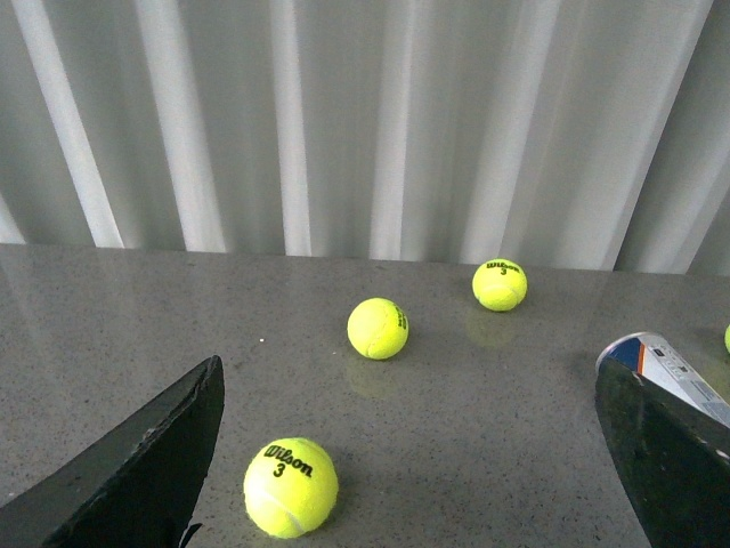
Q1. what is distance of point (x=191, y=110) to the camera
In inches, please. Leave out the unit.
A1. 23.0

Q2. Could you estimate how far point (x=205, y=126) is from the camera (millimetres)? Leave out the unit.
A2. 599

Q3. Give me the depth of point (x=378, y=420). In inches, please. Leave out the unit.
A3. 17.1

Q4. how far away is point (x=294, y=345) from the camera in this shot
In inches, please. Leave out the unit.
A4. 20.6

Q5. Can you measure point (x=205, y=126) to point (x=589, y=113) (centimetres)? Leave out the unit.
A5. 51.0

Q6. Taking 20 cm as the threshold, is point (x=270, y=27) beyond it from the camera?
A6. yes

